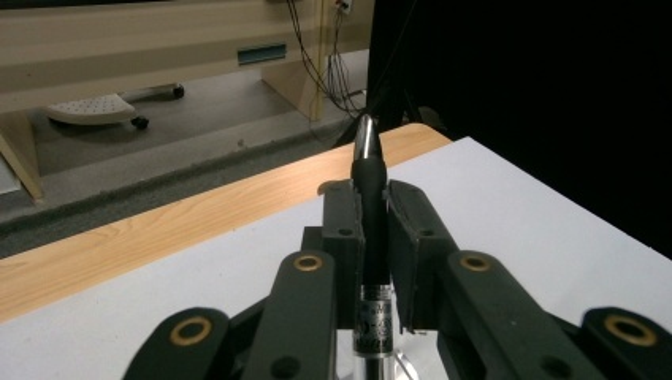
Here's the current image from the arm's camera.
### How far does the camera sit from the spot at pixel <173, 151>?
4.8 ft

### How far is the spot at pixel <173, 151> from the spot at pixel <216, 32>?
1.7 ft

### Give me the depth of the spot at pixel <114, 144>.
4.8 ft

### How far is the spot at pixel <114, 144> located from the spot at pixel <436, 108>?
4.5 ft

